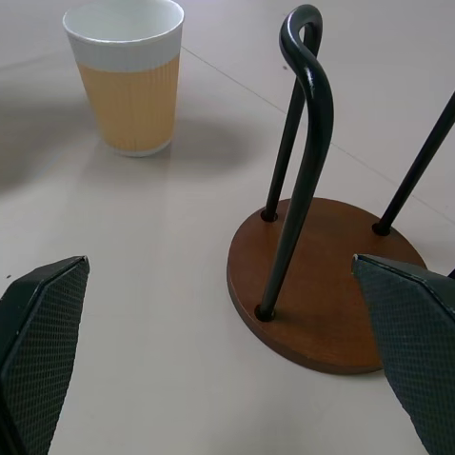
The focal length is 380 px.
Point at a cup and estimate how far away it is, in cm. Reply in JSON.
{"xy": [125, 42], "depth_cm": 21.0}
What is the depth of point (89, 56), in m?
0.22
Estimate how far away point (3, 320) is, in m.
0.07
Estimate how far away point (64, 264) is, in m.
0.09
